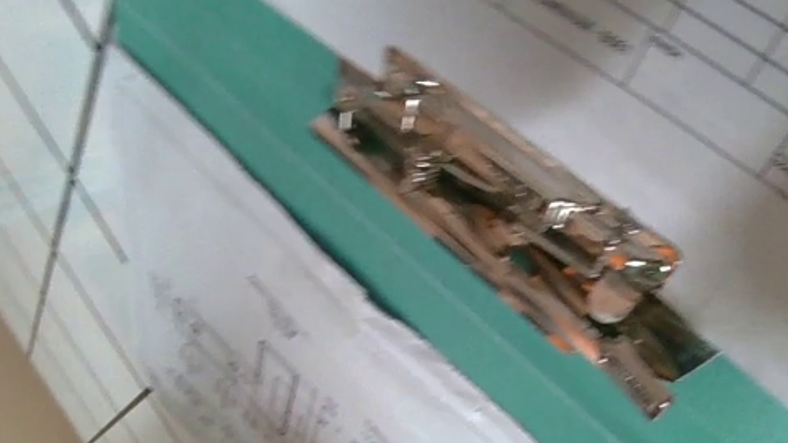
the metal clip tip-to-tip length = 4 inches
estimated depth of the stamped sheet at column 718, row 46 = 4 inches
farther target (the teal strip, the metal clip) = The teal strip
